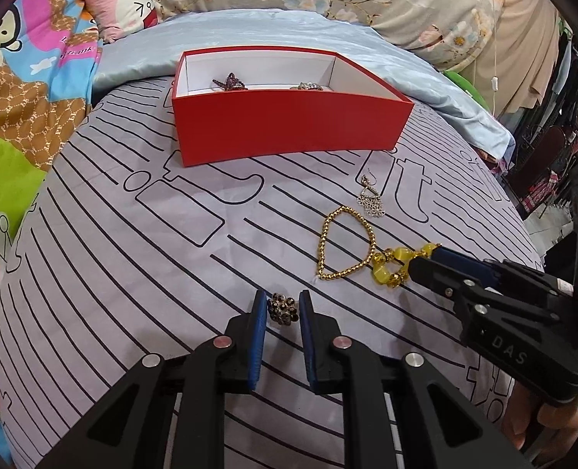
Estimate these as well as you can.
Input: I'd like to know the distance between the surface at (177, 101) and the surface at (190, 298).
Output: My estimate is 13.2 cm.
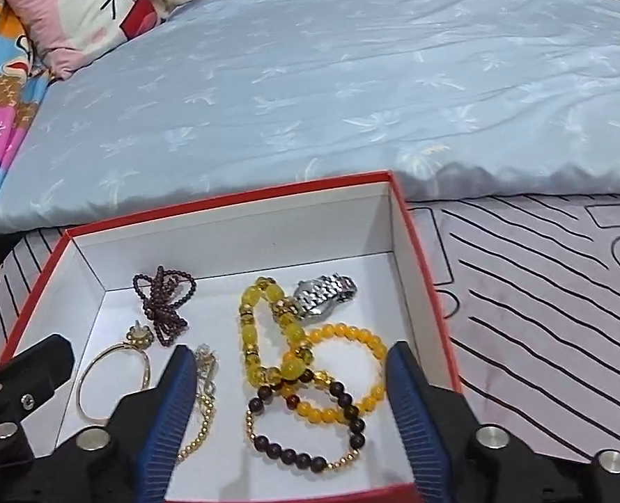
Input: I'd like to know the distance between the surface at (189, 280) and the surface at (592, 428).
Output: My estimate is 27.2 cm.
